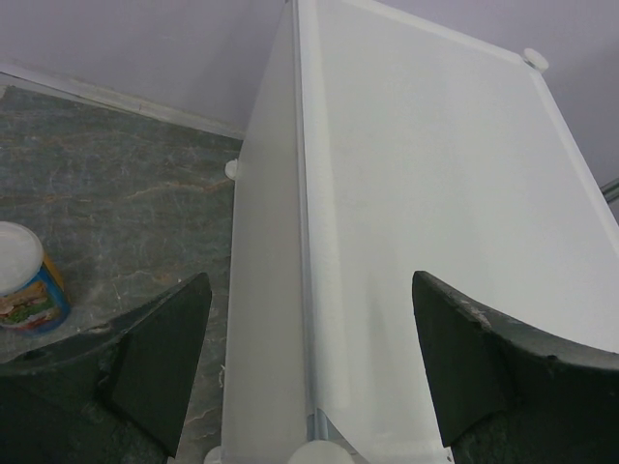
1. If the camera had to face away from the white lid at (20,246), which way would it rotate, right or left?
Right
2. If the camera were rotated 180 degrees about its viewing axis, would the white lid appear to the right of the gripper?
Yes
